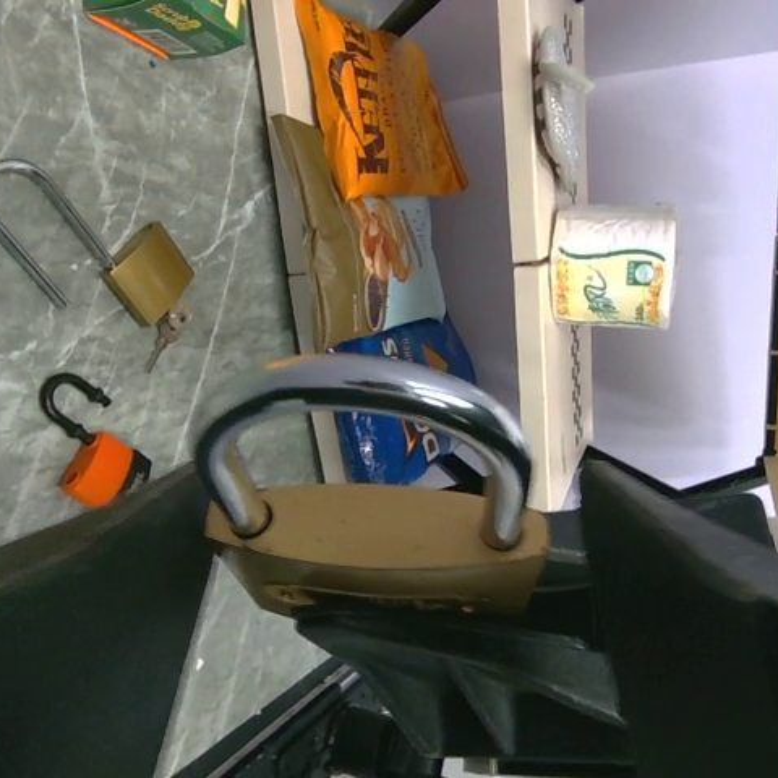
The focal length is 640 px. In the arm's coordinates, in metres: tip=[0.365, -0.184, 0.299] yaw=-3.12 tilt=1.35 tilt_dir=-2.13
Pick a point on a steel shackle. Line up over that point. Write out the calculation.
Steel shackle: pixel (326, 381)
Where the gripper would land: left of the picture
Offset right in the picture ~ -0.062 m (as if seen from straight overhead; perspective puts the point's pixel right of the landing spot)
Offset up in the picture ~ 0.014 m
Picture right, in the arm's axes = (cos(yaw), sin(yaw)) = (cos(-3.12), sin(-3.12)) = (-1.000, -0.022)
Picture up, in the arm's axes = (-sin(yaw), cos(yaw)) = (0.022, -1.000)
Move = offset right * picture right + offset up * picture up = -0.062 * (-1.000, -0.022) + 0.014 * (0.022, -1.000) = (0.062, -0.013) m
Target = tip + move = (0.365, -0.184) + (0.062, -0.013) = (0.427, -0.197) m
Distance to move = sqrt(0.062**2 + (-0.013)**2) = 0.063 m
Lined up to begin with (within 0.02 m)? 0.063 >= 0.02, so no
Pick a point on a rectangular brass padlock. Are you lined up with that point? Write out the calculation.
Rectangular brass padlock: pixel (149, 276)
Where the gripper would land: left of the picture
Offset right in the picture ~ 0.167 m
Offset up in the picture ~ 0.112 m
Picture right, in the arm's axes = (cos(yaw), sin(yaw)) = (cos(-3.12), sin(-3.12)) = (-1.000, -0.022)
Picture up, in the arm's axes = (-sin(yaw), cos(yaw)) = (0.022, -1.000)
Move = offset right * picture right + offset up * picture up = 0.167 * (-1.000, -0.022) + 0.112 * (0.022, -1.000) = (-0.165, -0.116) m
Target = tip + move = (0.365, -0.184) + (-0.165, -0.116) = (0.200, -0.300) m
Distance to move = sqrt((-0.165)**2 + (-0.116)**2) = 0.202 m
Lined up (within 0.02 m)? 0.202 >= 0.02, so no
